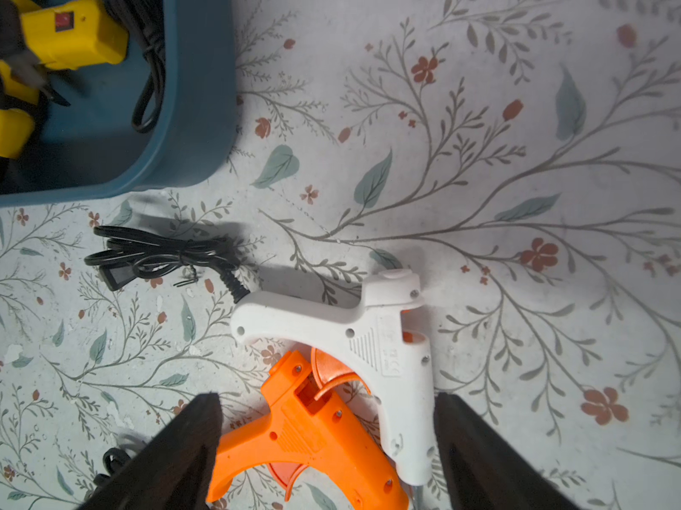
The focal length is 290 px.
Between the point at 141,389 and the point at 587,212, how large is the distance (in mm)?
312

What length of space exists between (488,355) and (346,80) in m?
0.163

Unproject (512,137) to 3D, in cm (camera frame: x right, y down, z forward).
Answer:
(8.6, -5.5, 14.7)

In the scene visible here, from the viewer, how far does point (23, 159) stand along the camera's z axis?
226 mm

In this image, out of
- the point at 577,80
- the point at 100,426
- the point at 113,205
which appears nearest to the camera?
the point at 577,80

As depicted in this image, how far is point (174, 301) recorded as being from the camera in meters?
0.206

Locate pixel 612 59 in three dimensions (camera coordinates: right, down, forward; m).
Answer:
(0.124, -0.084, 0.135)

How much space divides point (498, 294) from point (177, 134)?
0.578 ft

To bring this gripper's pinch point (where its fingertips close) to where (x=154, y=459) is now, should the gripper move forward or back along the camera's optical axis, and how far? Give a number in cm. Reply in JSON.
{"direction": "back", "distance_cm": 3.1}

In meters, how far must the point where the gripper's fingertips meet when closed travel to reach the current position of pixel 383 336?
0.060

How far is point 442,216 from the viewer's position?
0.159m

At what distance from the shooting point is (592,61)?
0.137m

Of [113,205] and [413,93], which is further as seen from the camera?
[113,205]

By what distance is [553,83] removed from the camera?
0.463 feet

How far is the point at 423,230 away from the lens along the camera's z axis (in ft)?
0.530

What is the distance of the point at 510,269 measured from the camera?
154mm

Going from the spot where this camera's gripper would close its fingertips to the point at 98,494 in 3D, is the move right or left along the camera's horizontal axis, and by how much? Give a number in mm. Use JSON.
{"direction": "left", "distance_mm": 46}

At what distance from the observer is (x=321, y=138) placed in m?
0.168

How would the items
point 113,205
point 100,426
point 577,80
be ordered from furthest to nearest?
point 100,426, point 113,205, point 577,80

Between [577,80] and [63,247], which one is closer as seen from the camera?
[577,80]

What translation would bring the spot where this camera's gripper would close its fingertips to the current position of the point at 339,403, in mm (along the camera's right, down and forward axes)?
(3, 33, 74)

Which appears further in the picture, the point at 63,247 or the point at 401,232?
the point at 63,247

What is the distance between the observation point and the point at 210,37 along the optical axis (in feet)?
0.455

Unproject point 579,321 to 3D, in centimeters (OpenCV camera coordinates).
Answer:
(11.9, 3.1, 15.0)

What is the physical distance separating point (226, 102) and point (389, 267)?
128mm

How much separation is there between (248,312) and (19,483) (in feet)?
1.108

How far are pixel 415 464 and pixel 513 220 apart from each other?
0.129m
